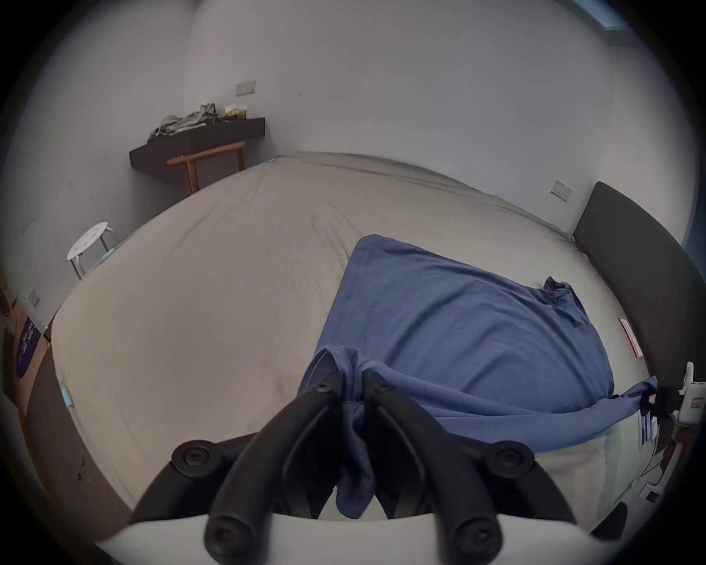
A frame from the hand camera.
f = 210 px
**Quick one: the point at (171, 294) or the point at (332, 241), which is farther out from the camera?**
The point at (332, 241).

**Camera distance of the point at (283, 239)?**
About 39.5 cm.

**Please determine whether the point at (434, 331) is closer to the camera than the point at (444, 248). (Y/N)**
Y.

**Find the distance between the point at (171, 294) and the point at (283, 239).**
About 23.5 cm.

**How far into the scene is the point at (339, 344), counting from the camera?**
About 24.7 cm.

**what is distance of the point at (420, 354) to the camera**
About 24.8 cm.

